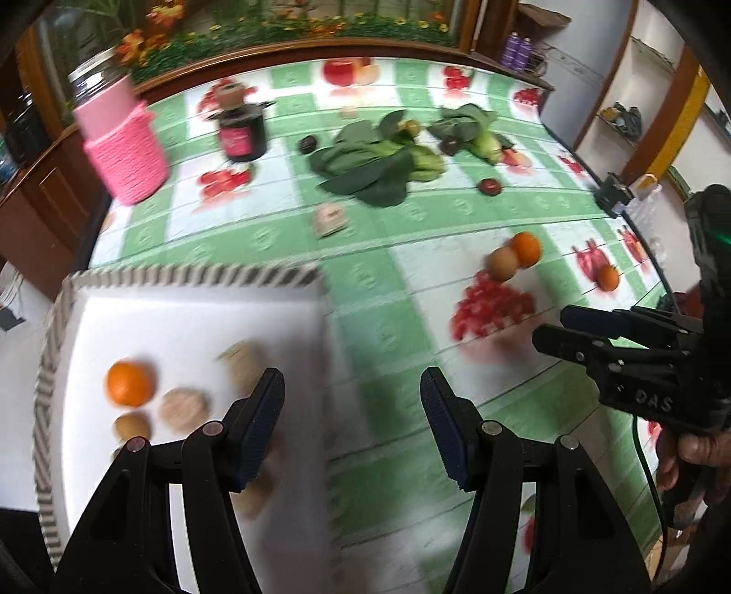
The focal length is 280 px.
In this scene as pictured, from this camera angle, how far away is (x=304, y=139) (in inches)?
10.83

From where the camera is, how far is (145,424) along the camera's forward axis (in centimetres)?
13.3

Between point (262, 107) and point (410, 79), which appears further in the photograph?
point (410, 79)

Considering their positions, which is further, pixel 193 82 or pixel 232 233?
pixel 193 82

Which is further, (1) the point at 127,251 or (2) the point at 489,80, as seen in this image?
(2) the point at 489,80

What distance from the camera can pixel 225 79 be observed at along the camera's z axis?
28.4 cm

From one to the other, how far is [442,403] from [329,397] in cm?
9.9

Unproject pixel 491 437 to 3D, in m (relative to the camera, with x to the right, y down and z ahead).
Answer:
(0.039, 0.038, 0.064)

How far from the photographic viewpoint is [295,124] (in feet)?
1.053

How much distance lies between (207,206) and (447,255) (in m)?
0.231

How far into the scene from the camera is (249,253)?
216 millimetres

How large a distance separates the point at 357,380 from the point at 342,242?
0.112 meters

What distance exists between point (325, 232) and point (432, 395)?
158mm

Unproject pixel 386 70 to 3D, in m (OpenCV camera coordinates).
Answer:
(0.055, -0.364, 0.334)

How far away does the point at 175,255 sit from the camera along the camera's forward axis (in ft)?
0.697

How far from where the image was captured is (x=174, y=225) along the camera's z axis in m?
0.229

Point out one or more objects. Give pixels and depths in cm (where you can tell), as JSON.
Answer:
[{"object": "small pale block", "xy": [329, 220], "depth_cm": 20.7}, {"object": "white tray", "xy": [192, 320], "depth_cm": 18.0}, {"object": "dark jar", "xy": [242, 133], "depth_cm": 24.3}, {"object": "pink knitted basket", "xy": [126, 151]}]

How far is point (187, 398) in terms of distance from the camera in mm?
142
